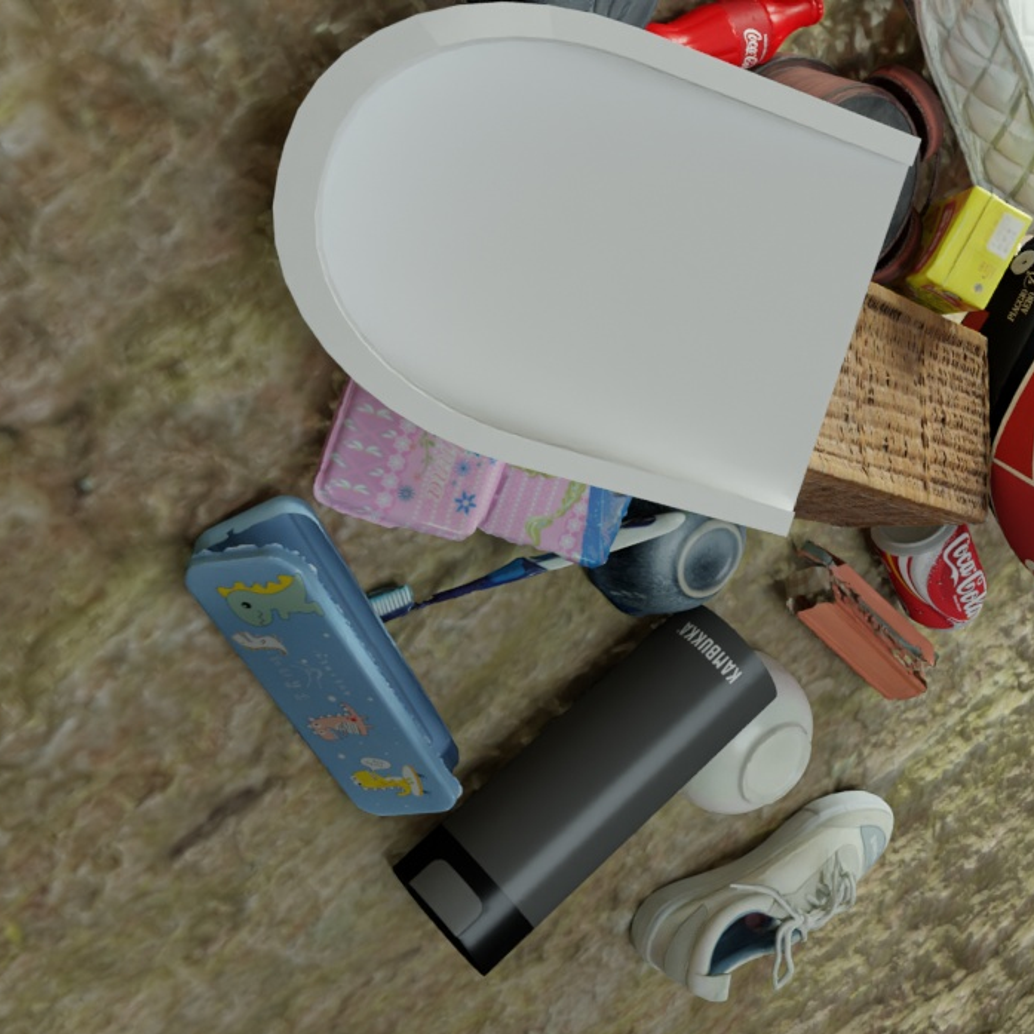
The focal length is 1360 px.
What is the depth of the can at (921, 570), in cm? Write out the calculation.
Opposite edges: (870, 529), (977, 615)
Actual size across the line of sight ≈ 9.7 cm
Size in pixels = √((977 − 870)² + (615 − 529)²) = 137 px
Depth = focal length × actual size / size in pixels = 1360 × 9.7 / 137 = 96.3 cm
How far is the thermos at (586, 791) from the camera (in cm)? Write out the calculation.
Opposite edges: (432, 922), (741, 637)
Actual size across the line of sight ≈ 25.2 cm
Size in pixels = √((741 − 432)² + (922 − 637)²) = 420 px
Depth = focal length × actual size / size in pixels = 1360 × 25.2 / 420 = 81.6 cm
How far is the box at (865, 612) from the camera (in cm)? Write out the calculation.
Opposite edges: (794, 566), (927, 687)
Actual size across the line of sight ≈ 12.7 cm
Size in pixels = √((927 − 794)² + (687 − 566)²) = 180 px
Depth = focal length × actual size / size in pixels = 1360 × 12.7 / 180 = 96.0 cm
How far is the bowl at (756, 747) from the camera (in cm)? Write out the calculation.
Opposite edges: (786, 669), (710, 812)
Actual size across the line of sight ≈ 10.9 cm
Size in pixels = √((786 − 710)² + (812 − 669)²) = 162 px
Depth = focal length × actual size / size in pixels = 1360 × 10.9 / 162 = 91.5 cm
